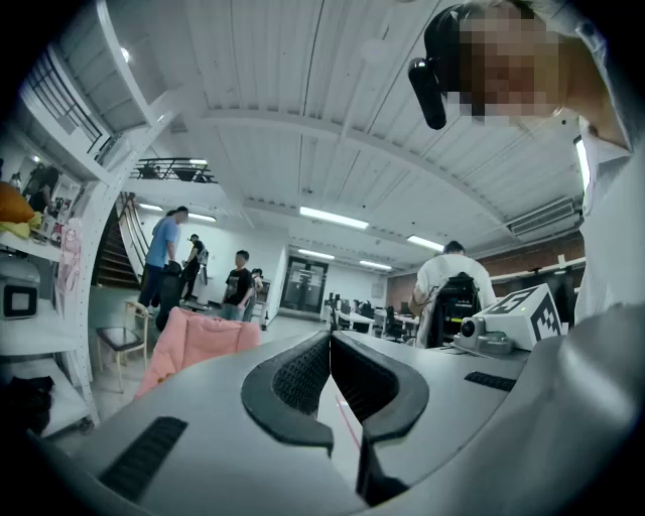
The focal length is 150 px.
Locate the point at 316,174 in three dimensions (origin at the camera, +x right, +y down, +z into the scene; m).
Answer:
(-0.114, -1.211, 2.119)

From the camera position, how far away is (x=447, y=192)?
1.817 metres

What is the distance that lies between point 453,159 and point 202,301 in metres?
5.398

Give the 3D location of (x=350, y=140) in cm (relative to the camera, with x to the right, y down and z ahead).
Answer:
(25.5, -115.1, 129.8)

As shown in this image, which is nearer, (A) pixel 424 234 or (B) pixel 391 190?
(B) pixel 391 190

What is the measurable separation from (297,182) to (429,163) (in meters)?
1.925

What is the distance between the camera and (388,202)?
2.396 meters

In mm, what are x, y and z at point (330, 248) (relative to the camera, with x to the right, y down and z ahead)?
(169, -229, 4705)

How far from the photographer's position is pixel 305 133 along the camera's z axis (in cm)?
128.8

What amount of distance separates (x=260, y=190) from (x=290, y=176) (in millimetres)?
834

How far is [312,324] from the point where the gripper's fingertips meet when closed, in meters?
4.947

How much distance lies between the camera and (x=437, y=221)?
2516mm

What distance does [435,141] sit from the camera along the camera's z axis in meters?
1.185

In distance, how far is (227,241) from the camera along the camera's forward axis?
12.583 ft

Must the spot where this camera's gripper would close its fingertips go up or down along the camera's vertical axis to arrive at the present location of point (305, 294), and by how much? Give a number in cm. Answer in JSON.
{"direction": "down", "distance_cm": 119.0}

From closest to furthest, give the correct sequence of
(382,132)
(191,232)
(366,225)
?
(382,132), (366,225), (191,232)

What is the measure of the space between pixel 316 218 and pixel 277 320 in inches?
127.47

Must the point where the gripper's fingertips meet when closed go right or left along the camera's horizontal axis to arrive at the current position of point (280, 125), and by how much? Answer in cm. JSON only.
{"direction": "left", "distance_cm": 44.6}

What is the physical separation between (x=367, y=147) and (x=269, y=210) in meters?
2.349

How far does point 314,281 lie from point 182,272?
3.566 metres

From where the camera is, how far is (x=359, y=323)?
3217mm

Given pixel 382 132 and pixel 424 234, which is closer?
pixel 382 132

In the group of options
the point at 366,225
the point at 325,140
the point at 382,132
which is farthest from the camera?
the point at 366,225

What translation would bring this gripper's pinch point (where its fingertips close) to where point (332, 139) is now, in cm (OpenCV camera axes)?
(6.7, -123.0, 121.2)

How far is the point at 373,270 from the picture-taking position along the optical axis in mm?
5185

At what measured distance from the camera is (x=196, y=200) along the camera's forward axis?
10.808 ft
